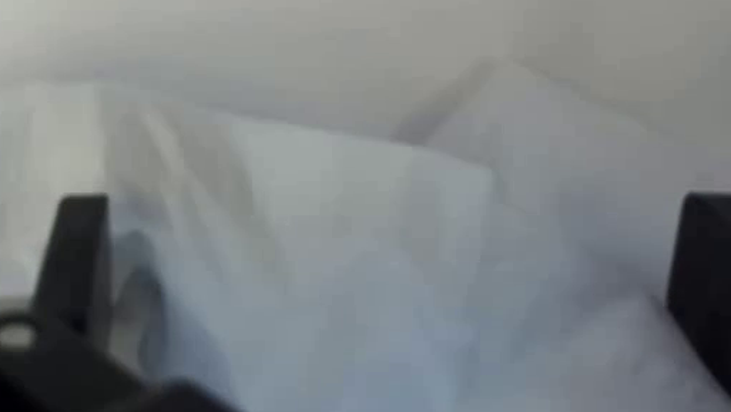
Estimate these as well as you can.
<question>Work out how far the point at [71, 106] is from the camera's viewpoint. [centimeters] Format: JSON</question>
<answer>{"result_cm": 17.7}</answer>
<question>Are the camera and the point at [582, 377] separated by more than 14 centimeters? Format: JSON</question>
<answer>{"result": true}</answer>
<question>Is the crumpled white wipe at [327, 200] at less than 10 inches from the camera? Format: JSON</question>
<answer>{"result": true}</answer>
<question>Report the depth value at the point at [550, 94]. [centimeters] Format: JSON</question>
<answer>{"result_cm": 19.1}</answer>
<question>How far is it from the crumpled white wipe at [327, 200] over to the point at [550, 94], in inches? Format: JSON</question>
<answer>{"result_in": 1.8}</answer>
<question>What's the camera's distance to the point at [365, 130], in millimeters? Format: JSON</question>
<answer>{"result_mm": 191}</answer>
